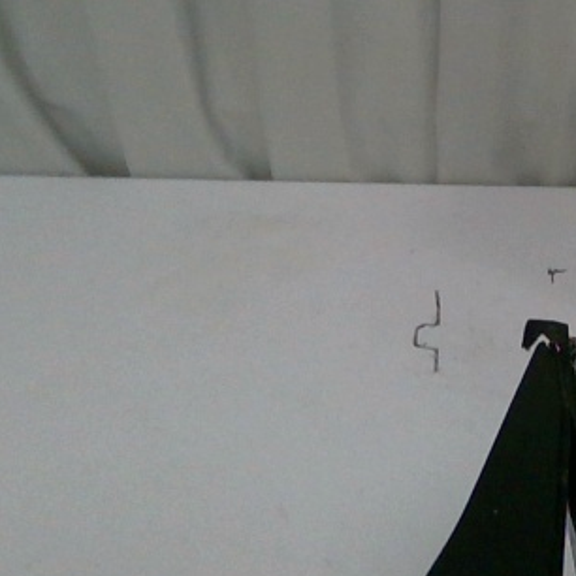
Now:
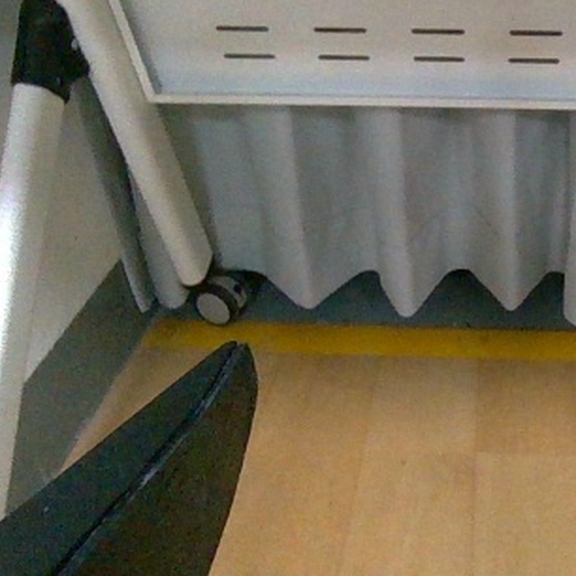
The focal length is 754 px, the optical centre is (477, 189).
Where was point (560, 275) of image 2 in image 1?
hidden
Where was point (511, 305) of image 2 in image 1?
hidden
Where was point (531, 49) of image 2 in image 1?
hidden
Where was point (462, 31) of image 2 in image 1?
hidden
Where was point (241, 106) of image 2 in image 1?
hidden
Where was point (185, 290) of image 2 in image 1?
hidden
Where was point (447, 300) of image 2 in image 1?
hidden
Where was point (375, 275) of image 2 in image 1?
hidden
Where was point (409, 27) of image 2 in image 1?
hidden
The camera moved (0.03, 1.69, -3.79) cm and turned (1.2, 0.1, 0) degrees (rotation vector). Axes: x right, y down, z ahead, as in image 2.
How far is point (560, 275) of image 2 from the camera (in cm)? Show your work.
Same point in image 1: hidden, so can't triangulate
Estimated depth ≈ 97.6 cm
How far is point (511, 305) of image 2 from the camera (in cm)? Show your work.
Same point in image 1: hidden, so can't triangulate
Estimated depth ≈ 90.8 cm
